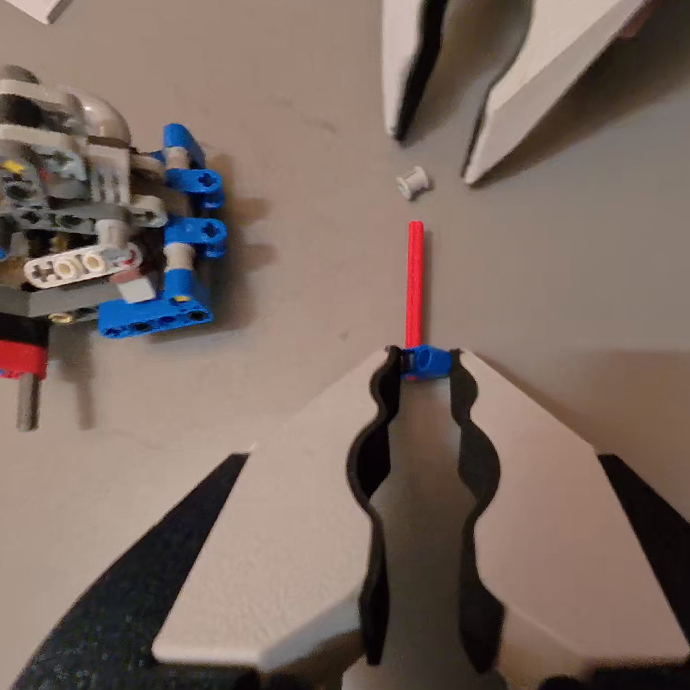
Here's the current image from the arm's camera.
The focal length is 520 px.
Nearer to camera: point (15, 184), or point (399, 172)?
point (15, 184)
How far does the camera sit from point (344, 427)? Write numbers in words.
one hundred three millimetres
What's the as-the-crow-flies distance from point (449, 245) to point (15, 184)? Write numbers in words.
one hundred eight millimetres
